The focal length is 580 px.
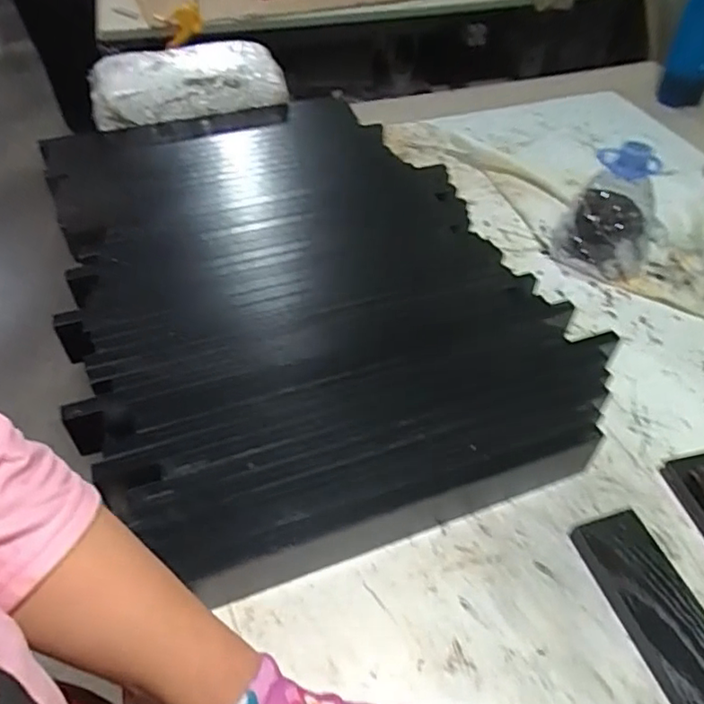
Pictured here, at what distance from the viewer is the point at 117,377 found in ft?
1.547

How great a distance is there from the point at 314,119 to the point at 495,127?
1.000 feet

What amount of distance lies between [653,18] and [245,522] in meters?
1.250

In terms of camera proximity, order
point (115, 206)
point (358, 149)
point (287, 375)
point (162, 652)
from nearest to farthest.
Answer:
point (162, 652) → point (287, 375) → point (115, 206) → point (358, 149)

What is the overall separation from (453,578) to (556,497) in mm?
112

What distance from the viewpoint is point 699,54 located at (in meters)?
0.897

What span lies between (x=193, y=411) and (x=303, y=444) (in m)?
0.095

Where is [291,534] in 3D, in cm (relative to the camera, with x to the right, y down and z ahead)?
(-4.0, 12.0, 37.9)

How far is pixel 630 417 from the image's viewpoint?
51.5 centimetres

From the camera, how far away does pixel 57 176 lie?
72.4cm

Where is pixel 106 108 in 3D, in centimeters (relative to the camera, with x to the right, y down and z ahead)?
(-33.8, -33.5, 79.2)

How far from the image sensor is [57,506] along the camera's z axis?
290 millimetres

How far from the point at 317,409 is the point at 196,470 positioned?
0.102 meters

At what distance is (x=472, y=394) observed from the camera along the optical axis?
0.461m

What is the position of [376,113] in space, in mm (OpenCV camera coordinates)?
(41, -395, 954)

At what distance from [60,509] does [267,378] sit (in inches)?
8.37

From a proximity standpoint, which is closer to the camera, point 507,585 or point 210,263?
point 507,585

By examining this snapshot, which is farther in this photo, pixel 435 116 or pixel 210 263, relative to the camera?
pixel 435 116

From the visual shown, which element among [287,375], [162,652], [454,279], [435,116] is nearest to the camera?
[162,652]

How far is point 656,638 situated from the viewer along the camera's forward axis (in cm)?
37.7

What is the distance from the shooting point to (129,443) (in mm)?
431

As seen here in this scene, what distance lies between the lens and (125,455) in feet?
1.377

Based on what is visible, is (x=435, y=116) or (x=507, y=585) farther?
(x=435, y=116)
